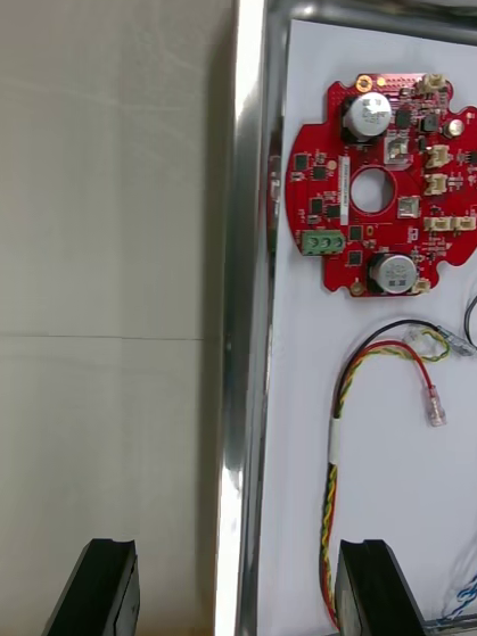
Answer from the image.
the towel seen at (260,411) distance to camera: no towel visible
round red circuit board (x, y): (386,188)
